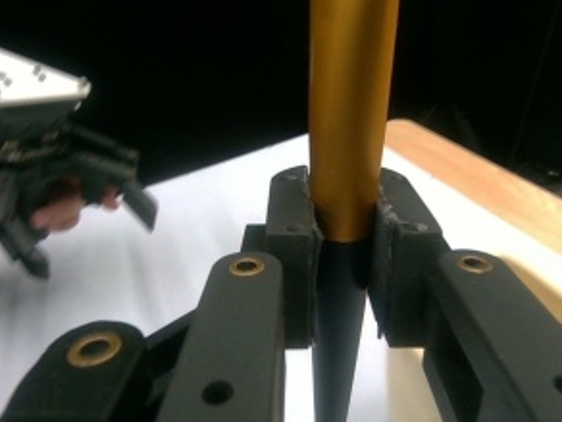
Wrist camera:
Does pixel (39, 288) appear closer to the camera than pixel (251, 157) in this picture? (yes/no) yes
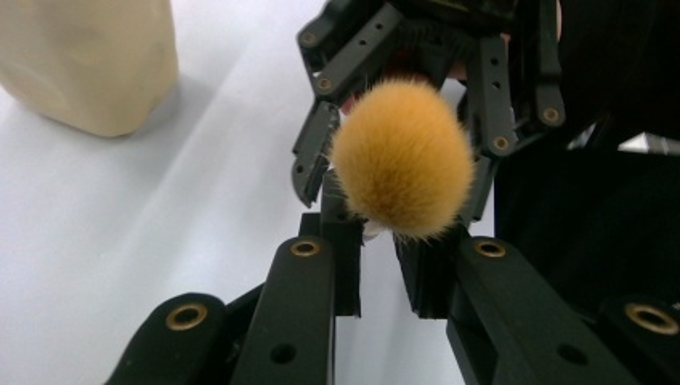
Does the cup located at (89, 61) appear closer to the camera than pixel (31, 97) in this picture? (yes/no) yes
